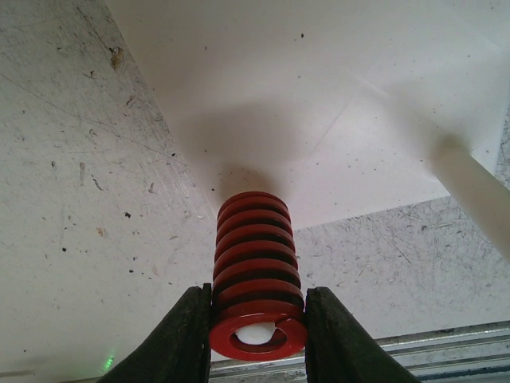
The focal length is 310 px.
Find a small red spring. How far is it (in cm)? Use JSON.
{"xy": [256, 277], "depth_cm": 8.9}
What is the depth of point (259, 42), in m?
0.100
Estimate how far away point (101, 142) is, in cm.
13.5
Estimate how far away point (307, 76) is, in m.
0.106
